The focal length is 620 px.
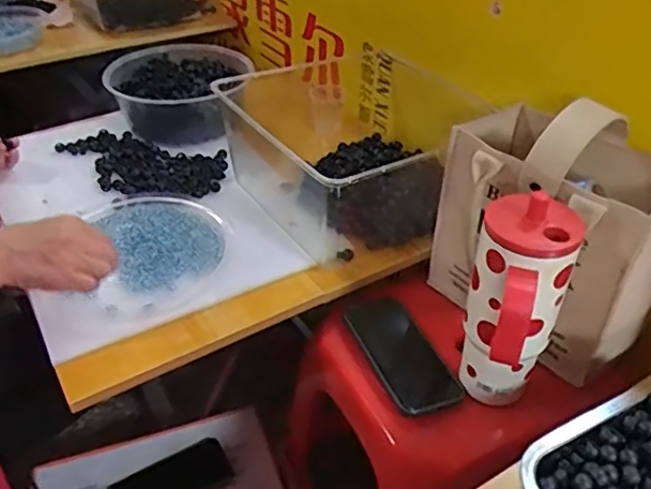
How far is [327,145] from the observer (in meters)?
1.067

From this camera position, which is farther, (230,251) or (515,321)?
(230,251)

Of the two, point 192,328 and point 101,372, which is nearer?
point 101,372

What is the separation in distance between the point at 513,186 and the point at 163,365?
409 millimetres

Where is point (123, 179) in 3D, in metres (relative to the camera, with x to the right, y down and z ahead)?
(-0.278, -0.089, 0.852)

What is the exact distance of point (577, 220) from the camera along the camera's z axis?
1.767 ft

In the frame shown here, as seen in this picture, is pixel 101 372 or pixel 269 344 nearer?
pixel 101 372

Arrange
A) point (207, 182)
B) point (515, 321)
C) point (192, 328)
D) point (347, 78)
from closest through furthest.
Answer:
point (515, 321) < point (192, 328) < point (207, 182) < point (347, 78)

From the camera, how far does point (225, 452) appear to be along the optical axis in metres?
0.880

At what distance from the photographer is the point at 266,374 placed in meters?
0.964

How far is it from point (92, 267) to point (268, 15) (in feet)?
2.674

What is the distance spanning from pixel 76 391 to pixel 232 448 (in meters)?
0.337

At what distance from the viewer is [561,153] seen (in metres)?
0.592

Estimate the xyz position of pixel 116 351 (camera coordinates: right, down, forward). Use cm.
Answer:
(-22.1, 11.2, 65.2)

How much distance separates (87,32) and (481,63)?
769mm

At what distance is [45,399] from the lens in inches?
32.01

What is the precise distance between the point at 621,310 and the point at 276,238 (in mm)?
412

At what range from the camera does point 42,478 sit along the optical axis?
838mm

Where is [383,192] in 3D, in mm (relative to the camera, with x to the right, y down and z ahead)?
(78, -70, 836)

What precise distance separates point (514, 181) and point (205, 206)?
0.409 metres

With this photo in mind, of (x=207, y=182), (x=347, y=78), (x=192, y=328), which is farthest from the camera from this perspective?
(x=347, y=78)

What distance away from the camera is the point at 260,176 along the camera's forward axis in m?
0.892

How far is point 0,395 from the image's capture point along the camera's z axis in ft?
2.510
